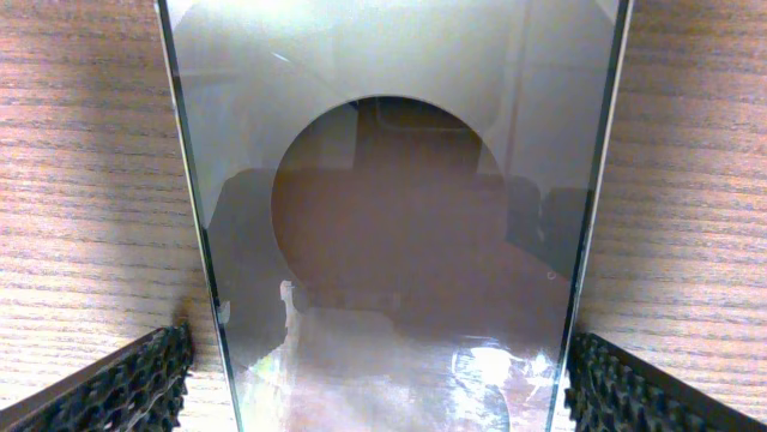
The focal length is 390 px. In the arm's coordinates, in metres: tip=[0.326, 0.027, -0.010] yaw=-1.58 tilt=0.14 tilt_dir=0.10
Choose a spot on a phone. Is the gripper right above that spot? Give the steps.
Phone: pixel (396, 216)
Where the gripper would land: (382, 354)
Offset right in the image ~ 0.003 m
Offset up in the image ~ 0.036 m
Image right, in the arm's axes = (cos(yaw), sin(yaw)) = (cos(-1.58), sin(-1.58)) = (-0.009, -1.000)
Image up, in the arm's axes = (-sin(yaw), cos(yaw)) = (1.000, -0.009)
Move = offset right * image right + offset up * image up = 0.003 * (-0.009, -1.000) + 0.036 * (1.000, -0.009) = (0.036, -0.003) m
Target = tip + move = (0.326, 0.027) + (0.036, -0.003) = (0.362, 0.024) m
Length of the move = sqrt(0.036**2 + (-0.003)**2) = 0.036 m
Lined up (within 0.02 m)? 0.036 >= 0.02, so no
